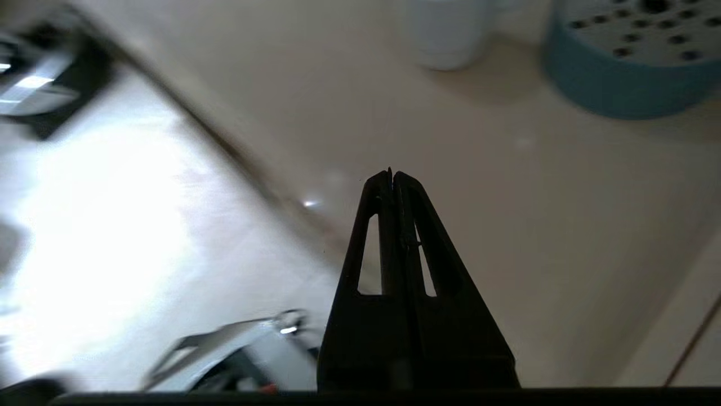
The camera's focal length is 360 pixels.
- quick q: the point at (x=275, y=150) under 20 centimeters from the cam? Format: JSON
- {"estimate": false}
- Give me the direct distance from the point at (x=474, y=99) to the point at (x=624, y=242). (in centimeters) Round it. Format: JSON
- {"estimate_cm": 15}
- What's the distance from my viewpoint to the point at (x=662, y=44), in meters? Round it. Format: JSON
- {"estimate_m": 0.22}
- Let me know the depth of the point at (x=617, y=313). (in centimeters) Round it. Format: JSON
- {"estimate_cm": 21}
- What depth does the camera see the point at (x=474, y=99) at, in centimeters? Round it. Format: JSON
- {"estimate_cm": 30}
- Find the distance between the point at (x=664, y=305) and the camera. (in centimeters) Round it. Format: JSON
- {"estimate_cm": 18}
